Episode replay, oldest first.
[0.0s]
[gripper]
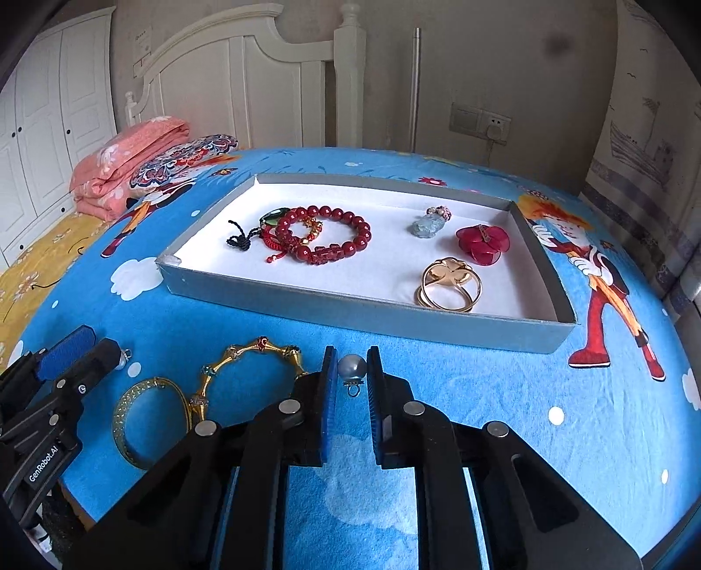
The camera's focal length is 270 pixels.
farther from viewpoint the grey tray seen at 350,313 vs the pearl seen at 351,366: The grey tray.
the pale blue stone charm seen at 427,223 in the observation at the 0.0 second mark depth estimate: 22.8 centimetres.
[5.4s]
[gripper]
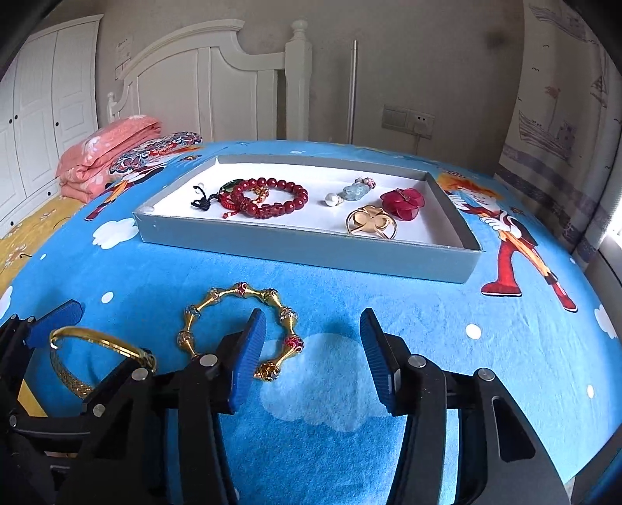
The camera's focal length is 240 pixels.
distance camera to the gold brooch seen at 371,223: 19.5 centimetres.
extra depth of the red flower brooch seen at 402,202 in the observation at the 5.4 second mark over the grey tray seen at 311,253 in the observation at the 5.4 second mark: 5.2 centimetres.
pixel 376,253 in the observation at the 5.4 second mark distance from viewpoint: 15.5 centimetres.
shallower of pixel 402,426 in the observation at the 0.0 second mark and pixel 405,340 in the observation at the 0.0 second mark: Pixel 402,426 in the observation at the 0.0 second mark.
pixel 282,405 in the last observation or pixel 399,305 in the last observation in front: Pixel 282,405 in the last observation.
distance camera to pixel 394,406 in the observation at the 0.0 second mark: 7.5 centimetres.
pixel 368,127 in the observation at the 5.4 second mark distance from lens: 72.7 centimetres.
